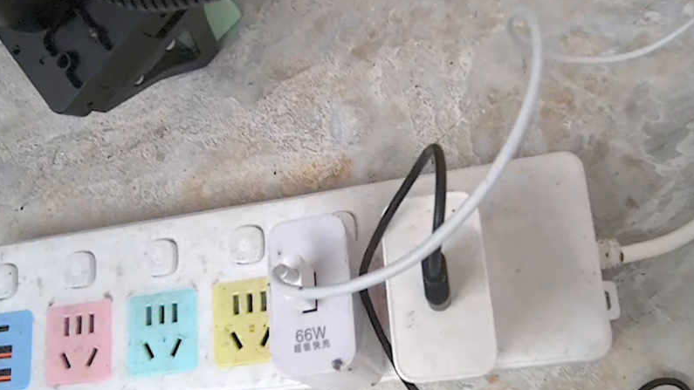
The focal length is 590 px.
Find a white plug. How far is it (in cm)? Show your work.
Pixel: (313, 328)
Edges: (269, 318), (354, 297)
Span in the image = sqrt((354 - 269)**2 + (318 - 297)**2) = 88 px
Real span ~ 2.9 cm
Depth = focal length * real span / span in the image = 590 * 2.9 / 88 = 19.4 cm
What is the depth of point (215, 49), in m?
0.32
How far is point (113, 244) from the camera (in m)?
0.28
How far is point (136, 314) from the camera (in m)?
0.27
